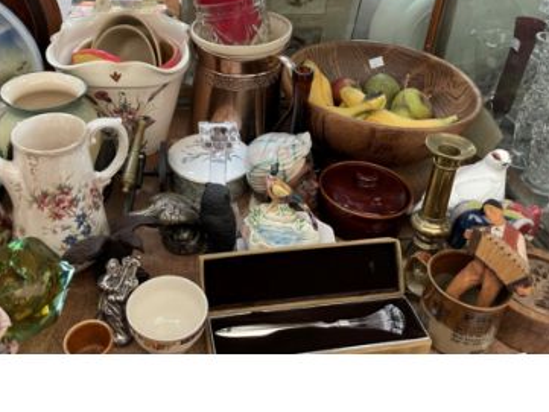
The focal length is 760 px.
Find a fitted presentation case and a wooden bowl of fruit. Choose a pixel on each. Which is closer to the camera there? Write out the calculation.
Fitted presentation case: at (309, 298), depth ≈ 108.0 cm
Wooden bowl of fruit: at (383, 99), depth ≈ 128.6 cm
Comparison: 108.0 < 128.6
Closer: fitted presentation case
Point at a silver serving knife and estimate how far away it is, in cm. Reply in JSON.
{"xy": [370, 323], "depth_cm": 104.7}
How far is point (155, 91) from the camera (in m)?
1.258
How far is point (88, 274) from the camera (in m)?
1.133
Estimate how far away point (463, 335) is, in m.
1.019
